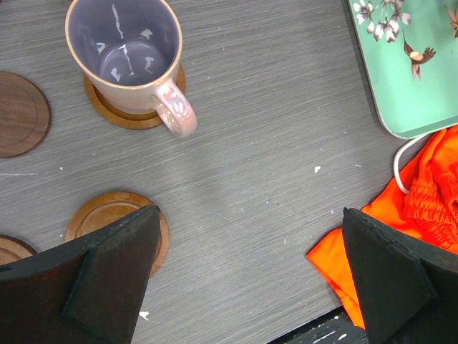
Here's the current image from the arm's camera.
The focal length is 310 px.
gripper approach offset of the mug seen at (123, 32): 24 centimeters
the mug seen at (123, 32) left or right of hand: Left
